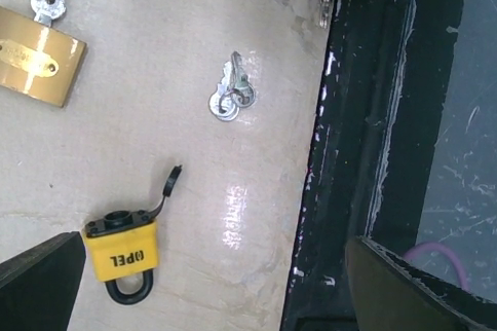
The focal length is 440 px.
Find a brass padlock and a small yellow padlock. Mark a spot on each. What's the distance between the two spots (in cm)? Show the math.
Brass padlock: at (29, 56), depth ~ 27.1 cm
Small yellow padlock: at (119, 235), depth ~ 28.9 cm
Offset in the image plane ~ 12.5 cm
Depth offset = 28.9 - 27.1 = 1.8 cm
Total distance = sqrt(offset in the image plane**2 + depth offset**2) = sqrt(12.5**2 + 1.8**2) = 12.6 cm
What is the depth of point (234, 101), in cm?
32.6
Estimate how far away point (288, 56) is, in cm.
33.4
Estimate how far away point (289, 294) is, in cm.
36.2
